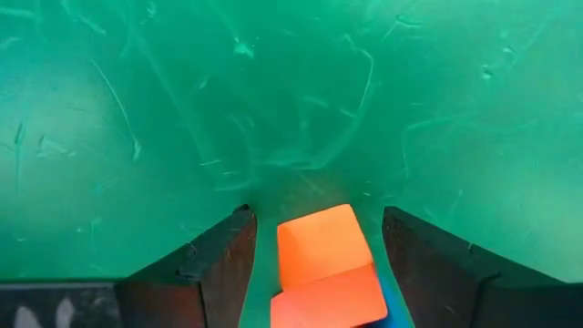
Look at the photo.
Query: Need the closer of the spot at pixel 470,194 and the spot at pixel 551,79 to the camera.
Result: The spot at pixel 551,79.
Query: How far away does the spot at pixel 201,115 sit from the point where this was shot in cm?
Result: 9.2 centimetres.
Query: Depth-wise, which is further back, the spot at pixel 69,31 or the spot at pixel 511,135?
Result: The spot at pixel 511,135.
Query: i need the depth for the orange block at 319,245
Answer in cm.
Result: 10.2 centimetres.
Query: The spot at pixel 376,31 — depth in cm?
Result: 8.4 centimetres.
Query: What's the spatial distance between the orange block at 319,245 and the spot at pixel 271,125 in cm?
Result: 4.4 centimetres.
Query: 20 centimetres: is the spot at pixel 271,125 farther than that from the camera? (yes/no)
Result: No.
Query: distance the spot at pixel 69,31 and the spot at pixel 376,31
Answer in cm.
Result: 8.4 centimetres.
